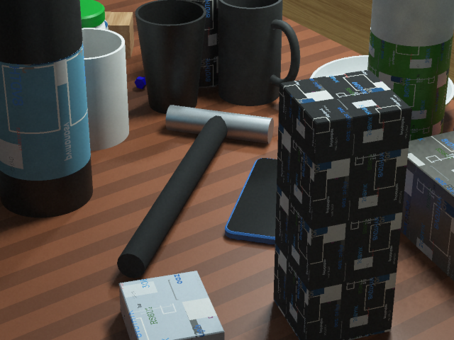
how much further back is pixel [333, 26] compared to the hammer at [187, 175]
Answer in inches.
103.3 in.
If you stretched a string from the mug at [253, 51] straight to the box at [339, 204], how long would it be? Answer in inches.
16.7 in.
Looking at this photo, what's the depth of the mug at [253, 51]? Answer in inches.
46.7 in.
How far back from the lens is the cup at [171, 51]? Answer in inches.
45.4 in.
Which one is farther, camera-wise: the box at [339, 204] or pixel [149, 105]?
Pixel [149, 105].
